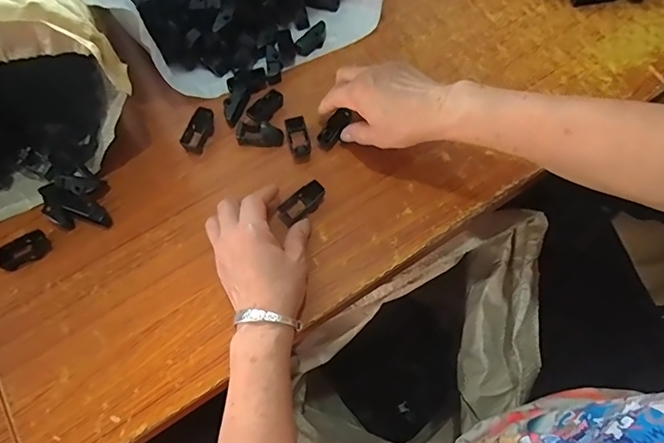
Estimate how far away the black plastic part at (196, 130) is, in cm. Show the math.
Edges: (210, 109), (188, 152)
True size ~ 5.5 cm
Size in pixels = sqrt((210 - 188)**2 + (152 - 109)**2) = 48 px
Focal length ~ 450 px
Depth = focal length * true size / size in pixels = 450 * 5.5 / 48 = 51.6 cm
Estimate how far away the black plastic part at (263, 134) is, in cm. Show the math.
Edges: (236, 135), (284, 135)
True size ~ 5.4 cm
Size in pixels = 284 - 236 = 48 px
Depth = focal length * true size / size in pixels = 450 * 5.4 / 48 = 50.6 cm
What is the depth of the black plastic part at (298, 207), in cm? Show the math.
Edges: (279, 219), (323, 187)
True size ~ 5.7 cm
Size in pixels = sqrt((323 - 279)**2 + (219 - 187)**2) = 54 px
Depth = focal length * true size / size in pixels = 450 * 5.7 / 54 = 47.5 cm
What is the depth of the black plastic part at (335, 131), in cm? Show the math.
Edges: (347, 108), (323, 149)
True size ~ 5.2 cm
Size in pixels = sqrt((347 - 323)**2 + (149 - 108)**2) = 48 px
Depth = focal length * true size / size in pixels = 450 * 5.2 / 48 = 48.8 cm
